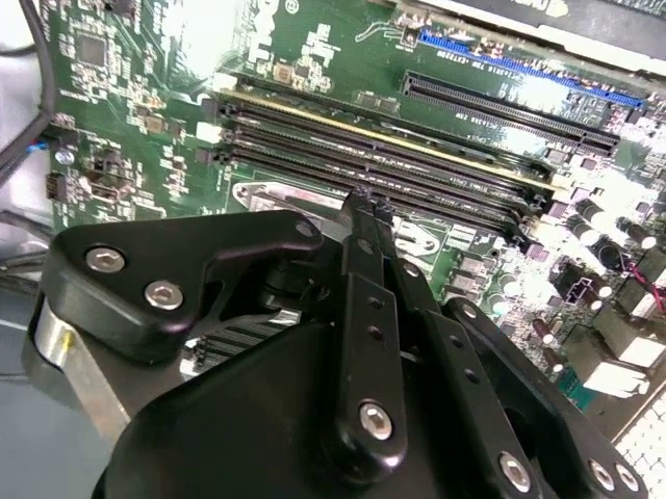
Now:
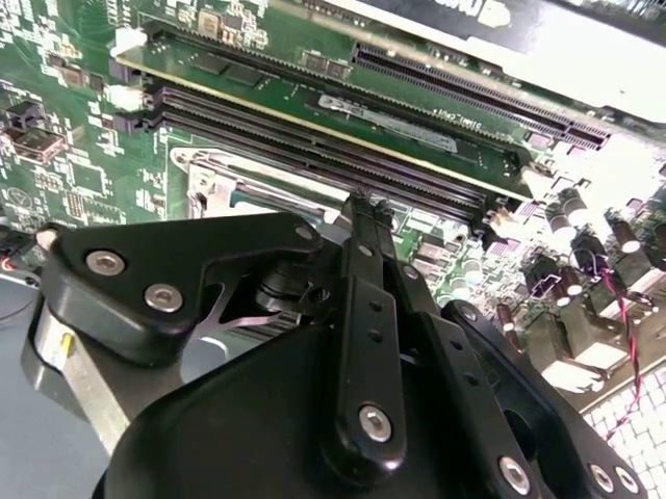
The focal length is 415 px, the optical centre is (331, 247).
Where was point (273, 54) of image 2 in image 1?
[333, 96]
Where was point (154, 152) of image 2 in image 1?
[217, 189]
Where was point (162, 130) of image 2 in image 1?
[228, 168]
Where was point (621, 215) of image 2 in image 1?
[633, 219]
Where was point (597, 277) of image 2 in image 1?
[626, 272]
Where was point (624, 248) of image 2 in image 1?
[643, 245]
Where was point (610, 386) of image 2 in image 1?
[656, 384]
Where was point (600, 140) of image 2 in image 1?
[610, 147]
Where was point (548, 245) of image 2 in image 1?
[574, 254]
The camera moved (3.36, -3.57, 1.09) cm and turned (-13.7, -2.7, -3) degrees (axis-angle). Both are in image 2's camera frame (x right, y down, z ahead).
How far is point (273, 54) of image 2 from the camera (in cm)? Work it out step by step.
Match in image 1: (333, 96)
Lens distortion: small
Without the rotation = (333, 96) rotated by (13.7, 2.7, 3) degrees = (366, -29)
Disparity in x = 366 − 273 = 93 px
Pixels from centre = 366 − 331 = 35 px
Depth = (focal length × move right − pixels from centre × move ahead) ÷ disparity = (415 × 3.36 − 35 × 1.09) ÷ 93 = (1394.4 − 38.15) ÷ 93 = 1356.25 ÷ 93 = 14.6 cm
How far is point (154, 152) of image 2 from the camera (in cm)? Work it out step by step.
Match in image 1: (217, 189)
Lens distortion: small
Without the rotation = (217, 189) rotated by (13.7, 2.7, 3) degrees = (237, 78)
Disparity in x = 237 − 154 = 83 px
Pixels from centre = 237 − 331 = -94 px
Depth = (focal length × move right − pixels from centre × move ahead) ÷ disparity = (415 × 3.36 − (-94) × 1.09) ÷ 83 = (1394.4 − (-102.46)) ÷ 83 = 1496.86 ÷ 83 = 18.0 cm
